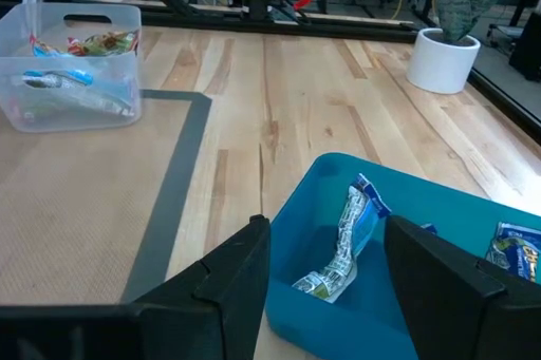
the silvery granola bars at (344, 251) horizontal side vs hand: Right.
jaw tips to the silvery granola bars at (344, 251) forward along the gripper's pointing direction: 98 mm.
